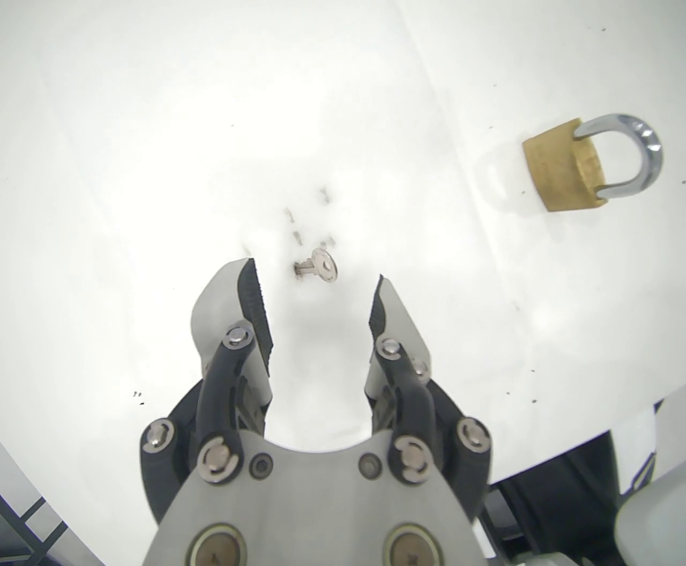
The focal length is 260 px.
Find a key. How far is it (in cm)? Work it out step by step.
Location: (321, 266)
Edge pixels: (314, 275), (319, 247)
Span in the image = sqrt((319 - 314)**2 + (275 - 247)**2) = 28 px
True span ~ 1.7 cm
Distance = focal length * true span / span in the image = 260 * 1.7 / 28 = 15.8 cm
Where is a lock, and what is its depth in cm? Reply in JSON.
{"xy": [563, 172], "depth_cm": 12.4}
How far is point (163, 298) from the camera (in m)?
0.168
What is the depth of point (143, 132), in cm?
14.7
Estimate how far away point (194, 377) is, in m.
0.178
